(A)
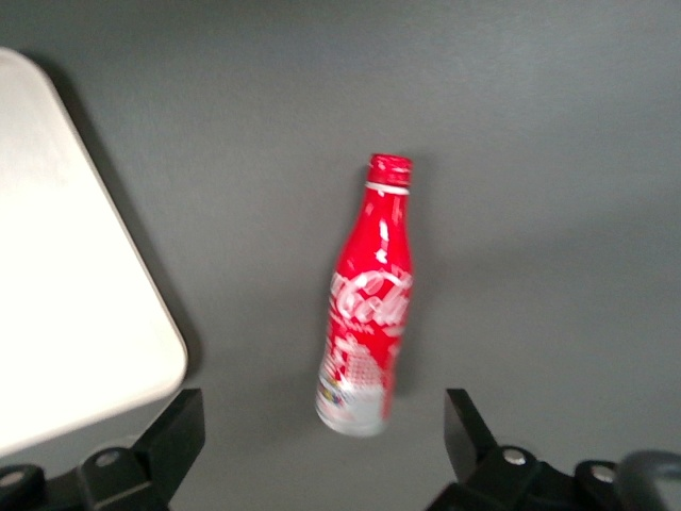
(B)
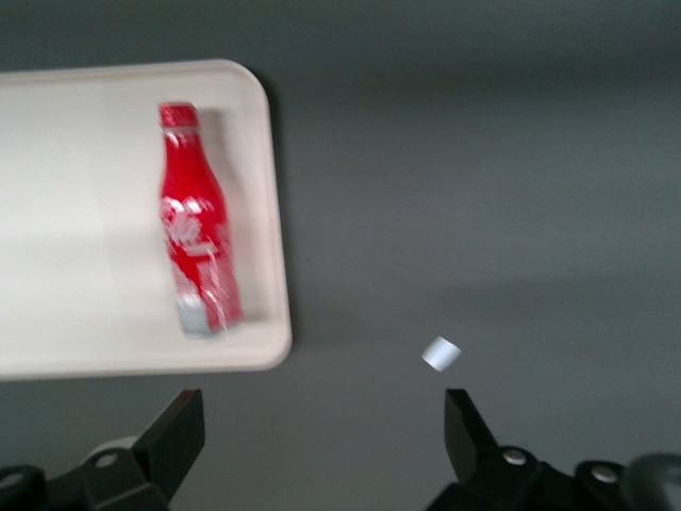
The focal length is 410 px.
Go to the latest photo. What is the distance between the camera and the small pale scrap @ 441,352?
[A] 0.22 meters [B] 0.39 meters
[B]
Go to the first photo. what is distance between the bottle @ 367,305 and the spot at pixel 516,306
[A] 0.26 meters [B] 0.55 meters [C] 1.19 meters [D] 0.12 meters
[D]
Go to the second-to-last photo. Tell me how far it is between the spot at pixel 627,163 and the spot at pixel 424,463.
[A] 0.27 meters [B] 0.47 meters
[A]
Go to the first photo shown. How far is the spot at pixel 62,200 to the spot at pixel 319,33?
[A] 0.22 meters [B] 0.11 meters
[A]
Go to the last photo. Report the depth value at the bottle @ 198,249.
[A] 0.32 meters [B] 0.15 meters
[A]
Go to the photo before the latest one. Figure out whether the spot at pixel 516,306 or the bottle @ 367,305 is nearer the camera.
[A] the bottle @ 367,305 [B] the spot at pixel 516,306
[A]
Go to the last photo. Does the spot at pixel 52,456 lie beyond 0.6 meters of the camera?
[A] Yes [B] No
[B]
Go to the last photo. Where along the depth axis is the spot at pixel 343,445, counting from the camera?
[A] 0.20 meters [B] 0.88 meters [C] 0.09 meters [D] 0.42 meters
[D]
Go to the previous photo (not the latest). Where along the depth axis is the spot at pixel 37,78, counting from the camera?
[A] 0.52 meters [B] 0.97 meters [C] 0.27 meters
[C]
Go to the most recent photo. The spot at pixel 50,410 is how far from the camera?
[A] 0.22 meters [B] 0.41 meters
[B]
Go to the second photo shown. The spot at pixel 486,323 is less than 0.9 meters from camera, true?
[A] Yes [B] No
[A]
